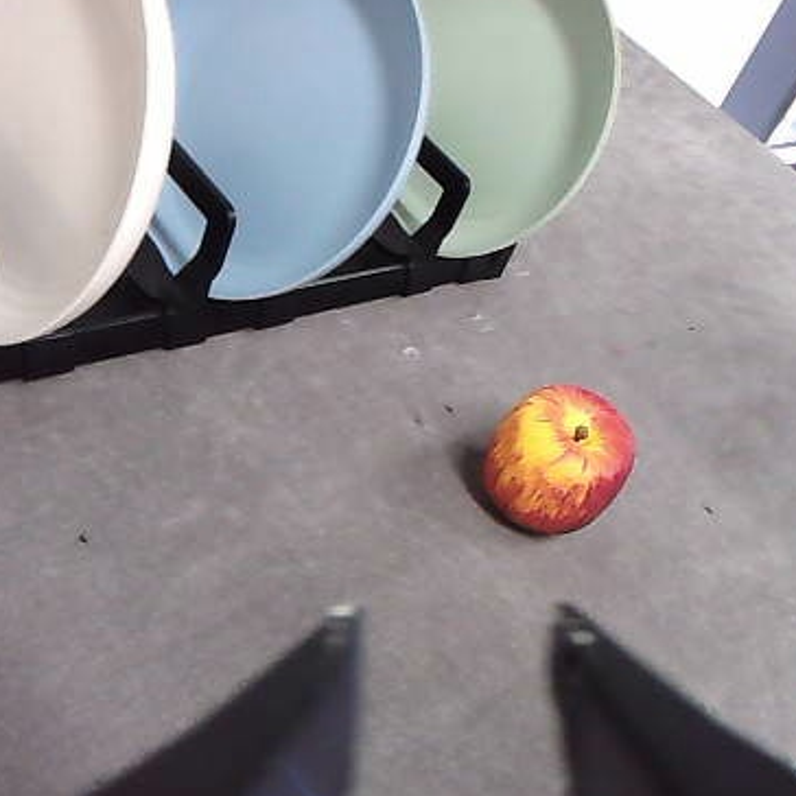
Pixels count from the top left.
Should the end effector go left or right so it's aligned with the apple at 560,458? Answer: right
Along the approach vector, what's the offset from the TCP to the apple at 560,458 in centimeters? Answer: roughly 32.3 cm
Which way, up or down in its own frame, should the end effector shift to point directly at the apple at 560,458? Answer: down
